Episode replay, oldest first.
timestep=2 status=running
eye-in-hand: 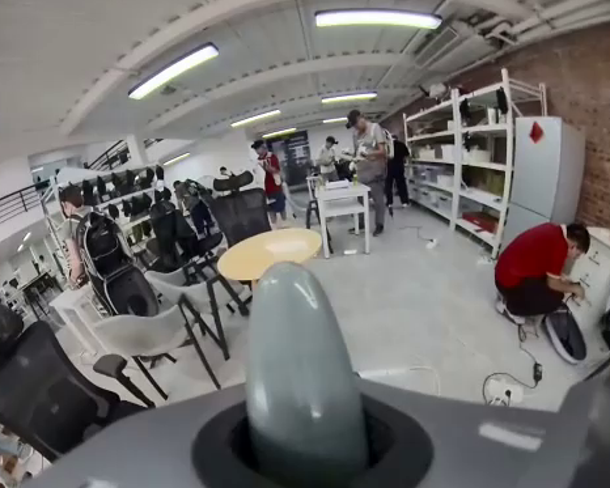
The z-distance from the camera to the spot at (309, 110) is 18 feet.
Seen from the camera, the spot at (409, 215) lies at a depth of 11 feet.
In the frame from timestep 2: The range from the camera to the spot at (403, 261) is 7 feet.
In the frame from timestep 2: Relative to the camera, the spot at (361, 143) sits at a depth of 8 feet.
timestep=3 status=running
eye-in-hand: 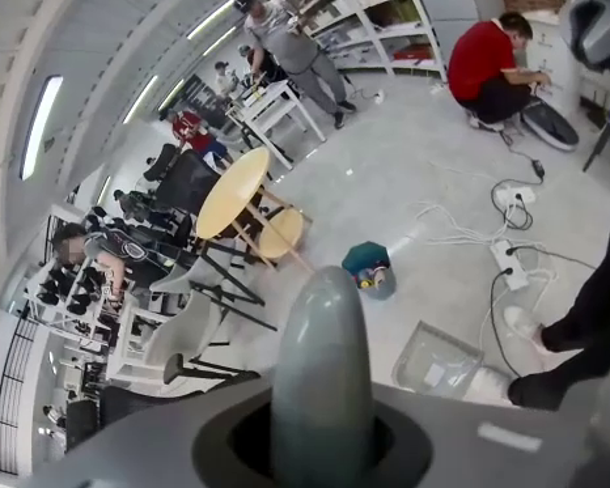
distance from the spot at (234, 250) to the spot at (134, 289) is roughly 5 feet
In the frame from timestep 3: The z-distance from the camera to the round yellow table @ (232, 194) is 3 feet.
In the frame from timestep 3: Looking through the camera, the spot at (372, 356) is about 3 feet away.
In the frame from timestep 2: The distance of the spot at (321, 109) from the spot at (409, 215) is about 14 feet.
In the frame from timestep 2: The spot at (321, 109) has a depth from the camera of 18 feet.
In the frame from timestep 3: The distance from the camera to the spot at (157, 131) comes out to 14 feet.
